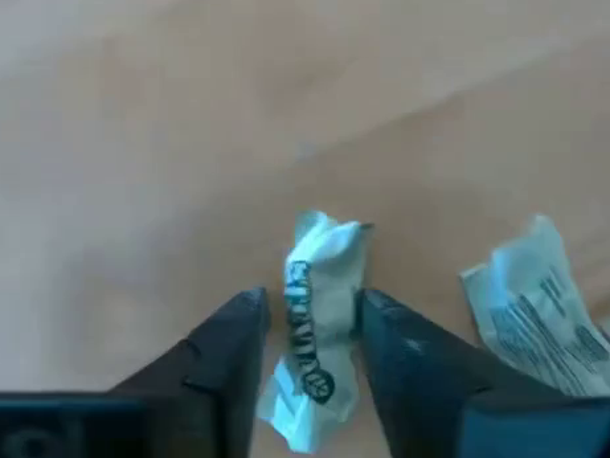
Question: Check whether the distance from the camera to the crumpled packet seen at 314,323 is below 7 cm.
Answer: No

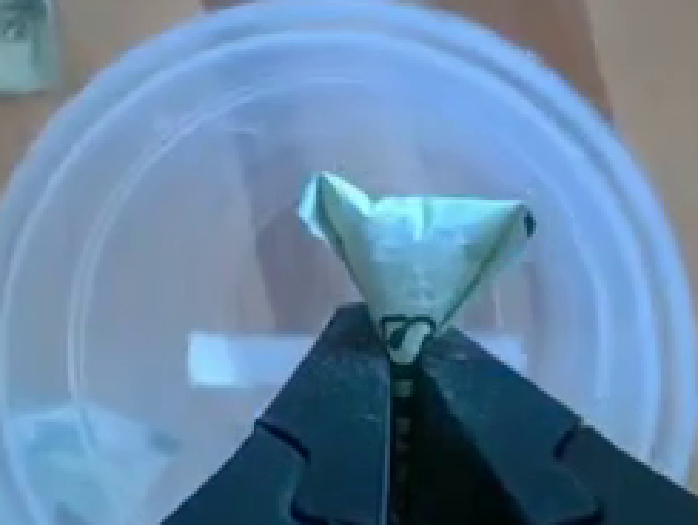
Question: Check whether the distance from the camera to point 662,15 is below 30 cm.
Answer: Yes

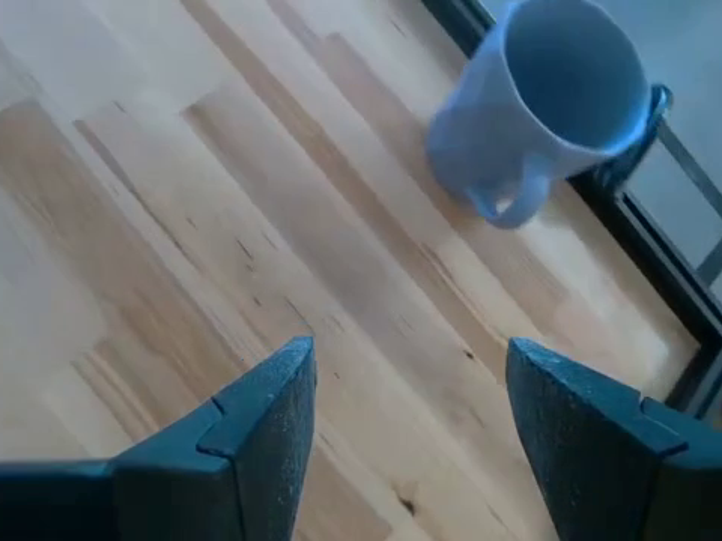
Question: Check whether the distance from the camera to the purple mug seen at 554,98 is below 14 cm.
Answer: No

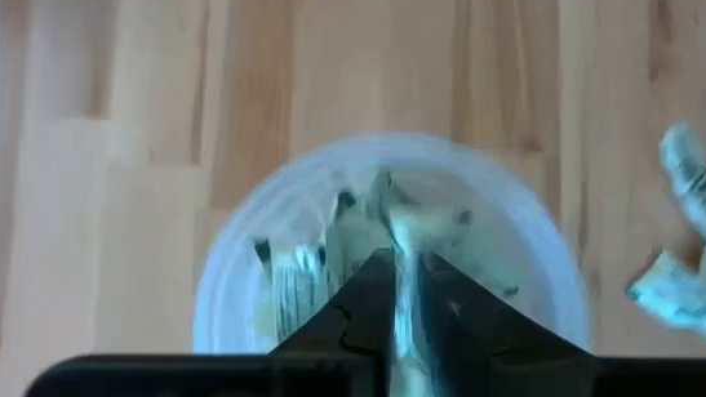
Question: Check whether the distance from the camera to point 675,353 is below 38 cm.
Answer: Yes

